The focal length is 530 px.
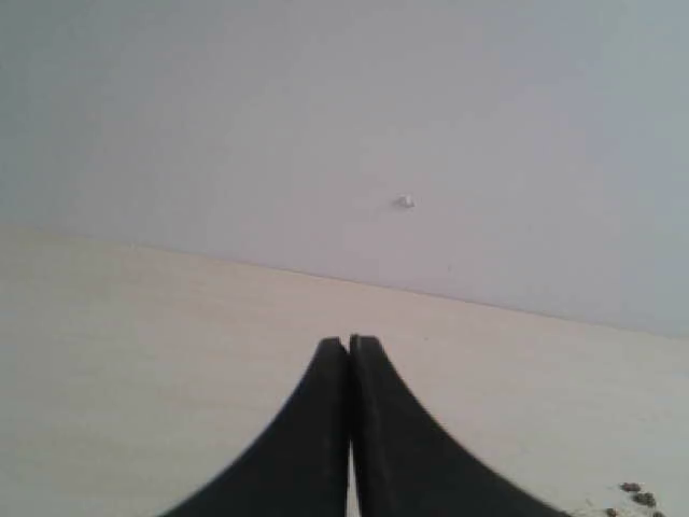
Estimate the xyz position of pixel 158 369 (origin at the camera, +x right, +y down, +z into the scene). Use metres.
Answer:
(-0.161, 0.119, 0.468)

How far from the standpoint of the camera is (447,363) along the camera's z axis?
0.574 meters

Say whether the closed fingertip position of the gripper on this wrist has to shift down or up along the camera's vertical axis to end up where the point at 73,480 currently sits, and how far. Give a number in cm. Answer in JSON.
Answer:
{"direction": "down", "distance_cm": 12.8}

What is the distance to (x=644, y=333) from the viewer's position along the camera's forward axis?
2.512ft

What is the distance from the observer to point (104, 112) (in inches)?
24.19

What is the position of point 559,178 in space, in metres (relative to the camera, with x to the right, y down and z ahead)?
(0.274, -0.071, 0.673)

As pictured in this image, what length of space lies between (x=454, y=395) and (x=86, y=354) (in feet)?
1.123

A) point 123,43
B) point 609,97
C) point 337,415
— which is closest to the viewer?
point 337,415

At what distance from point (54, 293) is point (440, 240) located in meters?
0.454

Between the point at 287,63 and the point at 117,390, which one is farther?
the point at 287,63

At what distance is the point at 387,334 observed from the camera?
0.607m

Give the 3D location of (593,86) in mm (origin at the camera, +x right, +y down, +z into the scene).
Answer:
(296, -174, 631)

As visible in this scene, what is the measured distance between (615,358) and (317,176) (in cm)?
43.9

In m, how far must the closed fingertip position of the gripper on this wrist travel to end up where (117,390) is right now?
0.376

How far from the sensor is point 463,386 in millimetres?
541

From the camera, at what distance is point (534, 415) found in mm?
520

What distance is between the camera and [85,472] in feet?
1.167

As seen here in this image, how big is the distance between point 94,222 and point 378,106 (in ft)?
1.247

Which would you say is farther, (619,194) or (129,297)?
(619,194)

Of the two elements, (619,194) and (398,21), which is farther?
(619,194)

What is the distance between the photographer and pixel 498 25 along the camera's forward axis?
60.0 centimetres

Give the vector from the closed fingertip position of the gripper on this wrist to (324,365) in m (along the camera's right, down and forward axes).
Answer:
(-0.005, -0.007, -0.020)

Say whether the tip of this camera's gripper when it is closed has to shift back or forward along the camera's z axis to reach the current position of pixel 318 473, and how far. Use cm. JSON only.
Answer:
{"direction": "back", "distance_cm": 5.2}

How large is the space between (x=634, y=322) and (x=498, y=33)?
0.457 m

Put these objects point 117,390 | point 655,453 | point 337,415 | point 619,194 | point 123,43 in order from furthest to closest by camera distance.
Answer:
point 619,194 → point 123,43 → point 655,453 → point 117,390 → point 337,415

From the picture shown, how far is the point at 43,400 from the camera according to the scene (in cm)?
40.9

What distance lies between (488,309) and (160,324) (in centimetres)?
42.8
